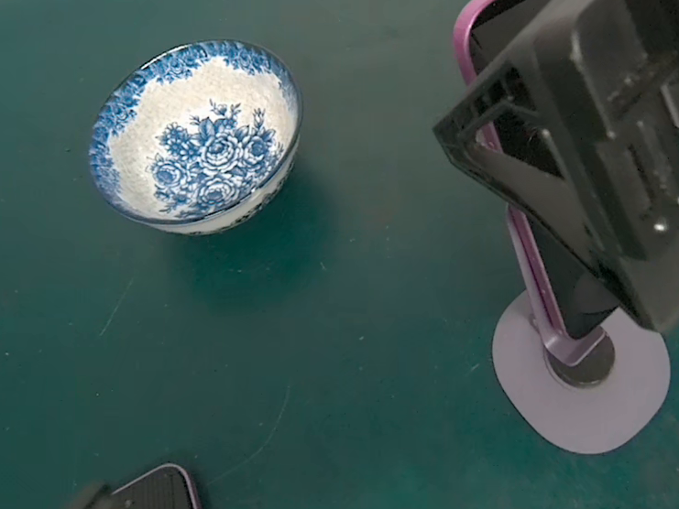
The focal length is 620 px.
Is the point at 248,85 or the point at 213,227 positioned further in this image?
the point at 248,85

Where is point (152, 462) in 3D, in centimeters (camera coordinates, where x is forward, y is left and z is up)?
(33.3, 8.9, -9.3)

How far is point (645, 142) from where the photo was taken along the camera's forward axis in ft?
0.33

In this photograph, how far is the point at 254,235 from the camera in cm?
37.7

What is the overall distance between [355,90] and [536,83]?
0.33 m

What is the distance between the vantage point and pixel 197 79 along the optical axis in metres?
0.39

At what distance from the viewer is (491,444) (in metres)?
0.30

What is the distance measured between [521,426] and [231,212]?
177 millimetres

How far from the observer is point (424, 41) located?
1.383 ft

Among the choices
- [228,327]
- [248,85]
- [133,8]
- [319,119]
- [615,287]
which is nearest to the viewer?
[615,287]

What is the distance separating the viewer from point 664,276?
118 millimetres

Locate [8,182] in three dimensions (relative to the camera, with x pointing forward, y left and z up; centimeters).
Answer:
(42.9, 21.3, 4.7)

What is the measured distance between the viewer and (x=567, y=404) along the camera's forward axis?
30.1 centimetres

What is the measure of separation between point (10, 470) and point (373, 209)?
0.22m

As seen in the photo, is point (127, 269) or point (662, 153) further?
point (127, 269)

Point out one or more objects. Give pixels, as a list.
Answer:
- lilac phone stand (581,377)

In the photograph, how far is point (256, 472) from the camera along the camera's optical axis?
321 millimetres

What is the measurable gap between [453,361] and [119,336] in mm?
184
